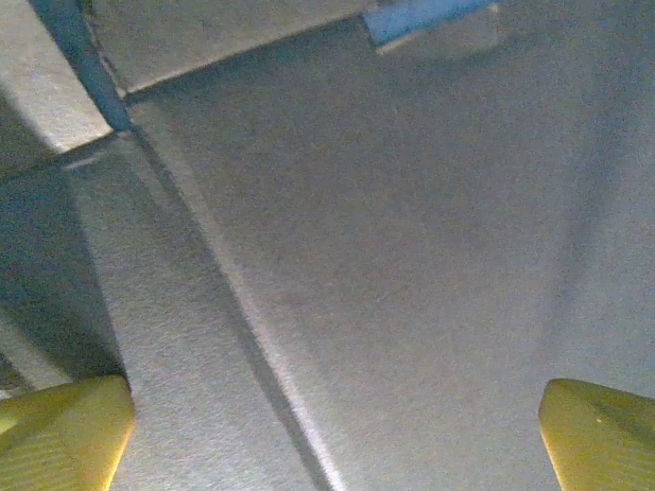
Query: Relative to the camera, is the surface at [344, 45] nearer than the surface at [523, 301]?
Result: Yes.
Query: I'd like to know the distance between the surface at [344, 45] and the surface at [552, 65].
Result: 5.8 centimeters.
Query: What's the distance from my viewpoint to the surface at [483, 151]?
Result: 10.7 centimeters.
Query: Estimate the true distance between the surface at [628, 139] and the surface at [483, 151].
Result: 5.4 centimeters.
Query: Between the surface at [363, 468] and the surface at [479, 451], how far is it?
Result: 4.8 centimeters.
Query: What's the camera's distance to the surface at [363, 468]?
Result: 13.1 centimeters.
